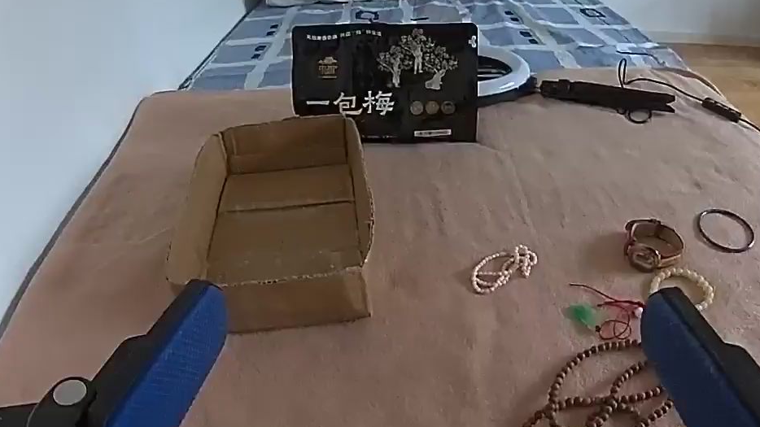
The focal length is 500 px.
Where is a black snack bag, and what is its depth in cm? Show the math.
Pixel: (406, 80)
Endpoints: (292, 83), (477, 82)
Size in pixels = √((477 − 292)² + (83 − 82)²) = 185 px
True size ≈ 23.3 cm
Depth = focal length × true size ÷ size in pixels = 500 × 23.3 ÷ 185 = 63.0 cm
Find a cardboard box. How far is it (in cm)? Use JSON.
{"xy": [274, 224], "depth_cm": 49.6}
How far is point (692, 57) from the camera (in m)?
1.835
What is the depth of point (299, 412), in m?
0.317
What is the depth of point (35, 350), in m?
0.325
